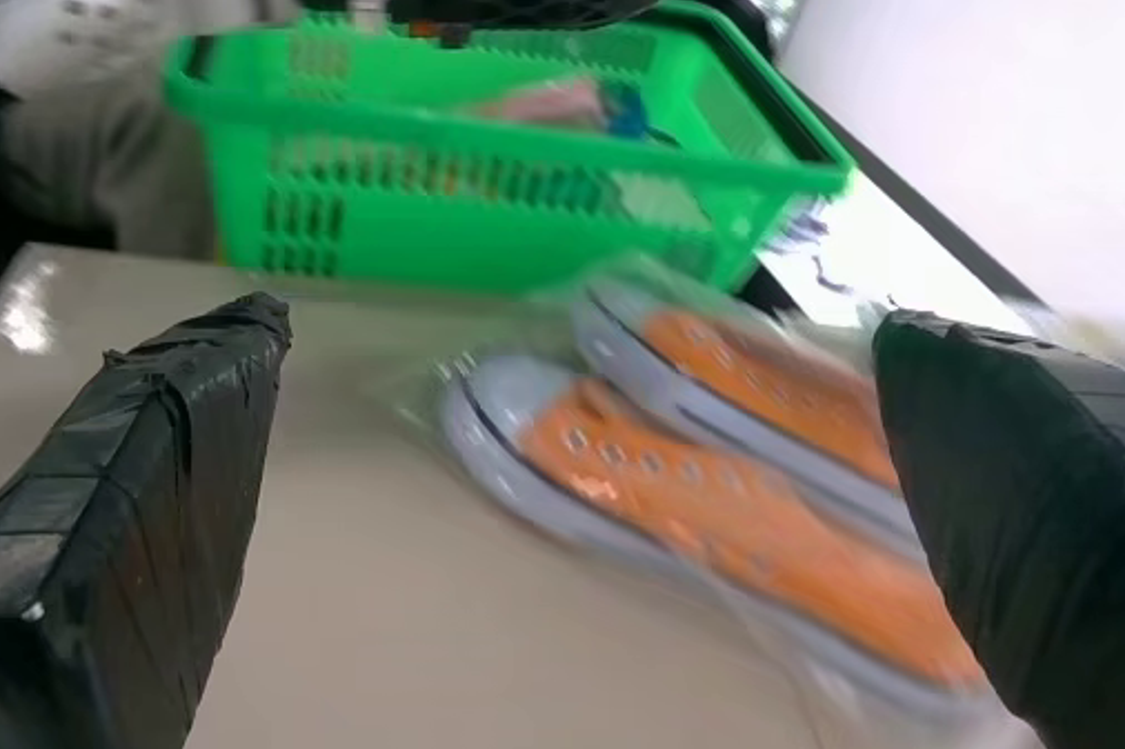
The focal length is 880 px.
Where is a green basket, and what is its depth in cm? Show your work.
Location: (352, 165)
Opposite edges: (210, 158), (832, 139)
Apparent size = √((832 - 210)² + (158 - 139)²) = 622 px
Actual size ≈ 36.1 cm
Distance = focal length · actual size / apparent size = 880 · 36.1 / 622 = 51.1 cm
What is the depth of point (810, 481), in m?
0.37
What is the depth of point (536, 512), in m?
0.38
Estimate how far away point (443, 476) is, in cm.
41.0
